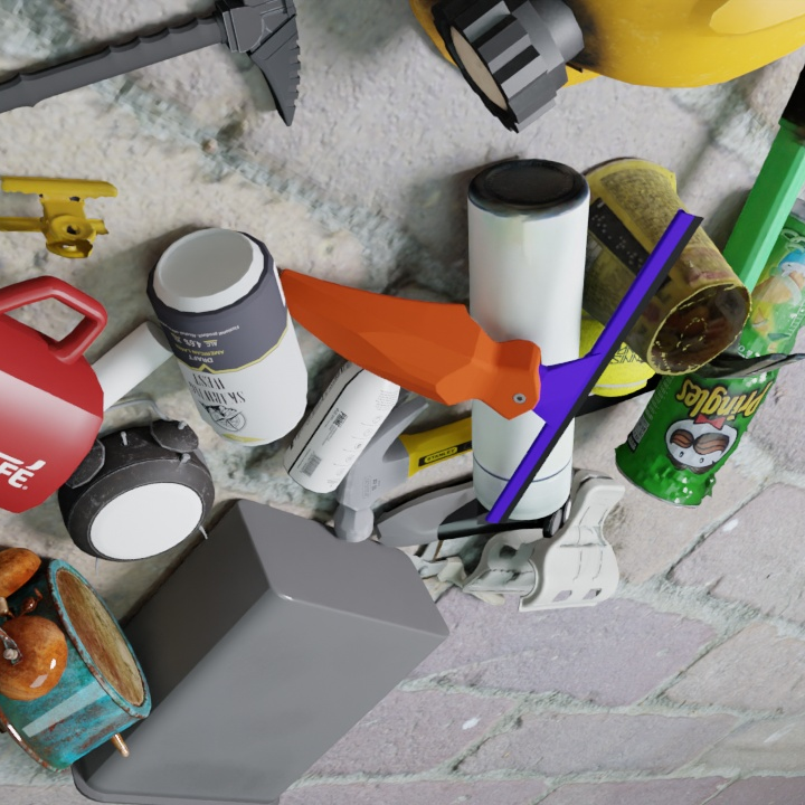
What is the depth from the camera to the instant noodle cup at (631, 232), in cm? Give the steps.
Opposite edges: (585, 171), (709, 361)
Physical size parallel to the image plane: about 13.6 cm
Size in pixels = sqrt((709 - 585)^2 + (361 - 171)^2) = 227 px
Focal length: about 1030 px
Depth = focal length * physical size / size in pixels = 1030 * 13.6 / 227 = 61.7 cm
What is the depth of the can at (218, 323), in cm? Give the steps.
Opposite edges: (193, 232), (272, 443)
Physical size parallel to the image plane: about 12.0 cm
Size in pixels = sqrt((272 - 193)^2 + (443 - 232)^2) = 225 px
Depth = focal length * physical size / size in pixels = 1030 * 12.0 / 225 = 54.9 cm
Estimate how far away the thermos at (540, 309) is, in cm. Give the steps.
Opposite edges: (528, 159), (528, 520)
Physical size parallel to the image plane: about 22.0 cm
Size in pixels = 520 - 159 = 361 px
Depth = focal length * physical size / size in pixels = 1030 * 22.0 / 361 = 62.8 cm
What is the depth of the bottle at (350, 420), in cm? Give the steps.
Opposite edges: (376, 374), (300, 485)
Physical size parallel to the image plane: about 8.4 cm
Size in pixels = sqrt((376 - 300)^2 + (485 - 374)^2) = 135 px
Depth = focal length * physical size / size in pixels = 1030 * 8.4 / 135 = 64.1 cm
